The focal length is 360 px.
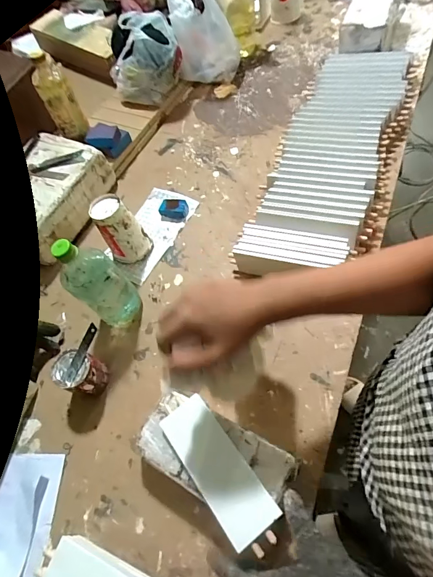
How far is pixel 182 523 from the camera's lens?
1.636ft

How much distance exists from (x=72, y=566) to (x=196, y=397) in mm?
241

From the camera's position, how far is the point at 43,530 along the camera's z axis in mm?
529

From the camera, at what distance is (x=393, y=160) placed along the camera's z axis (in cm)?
74.7

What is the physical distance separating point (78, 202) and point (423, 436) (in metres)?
0.767

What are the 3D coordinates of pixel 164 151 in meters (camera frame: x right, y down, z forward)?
(-0.135, -0.355, 0.941)

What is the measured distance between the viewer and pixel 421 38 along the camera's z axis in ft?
3.045

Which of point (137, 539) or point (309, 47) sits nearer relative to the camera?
point (137, 539)

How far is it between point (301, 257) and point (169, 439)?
34.0cm

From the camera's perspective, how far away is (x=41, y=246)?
75.3 cm

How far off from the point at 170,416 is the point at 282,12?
1322 millimetres

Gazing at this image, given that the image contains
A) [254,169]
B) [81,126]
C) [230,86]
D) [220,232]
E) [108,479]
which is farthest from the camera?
[230,86]

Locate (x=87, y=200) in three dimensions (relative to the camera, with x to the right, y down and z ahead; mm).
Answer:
(-293, -201, 826)

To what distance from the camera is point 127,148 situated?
92.3 centimetres

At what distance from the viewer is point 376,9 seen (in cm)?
86.0

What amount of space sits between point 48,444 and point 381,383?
0.523 metres

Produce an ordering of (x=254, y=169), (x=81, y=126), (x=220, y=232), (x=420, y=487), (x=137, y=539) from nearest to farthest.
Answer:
1. (x=420, y=487)
2. (x=137, y=539)
3. (x=220, y=232)
4. (x=254, y=169)
5. (x=81, y=126)

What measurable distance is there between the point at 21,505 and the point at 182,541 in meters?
0.262

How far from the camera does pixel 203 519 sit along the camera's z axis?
1.626ft

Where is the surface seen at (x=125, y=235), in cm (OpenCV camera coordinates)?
(-17.4, -10.1, 69.5)

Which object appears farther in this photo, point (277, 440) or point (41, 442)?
point (41, 442)

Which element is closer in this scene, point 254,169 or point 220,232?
point 220,232

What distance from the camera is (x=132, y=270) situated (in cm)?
74.6
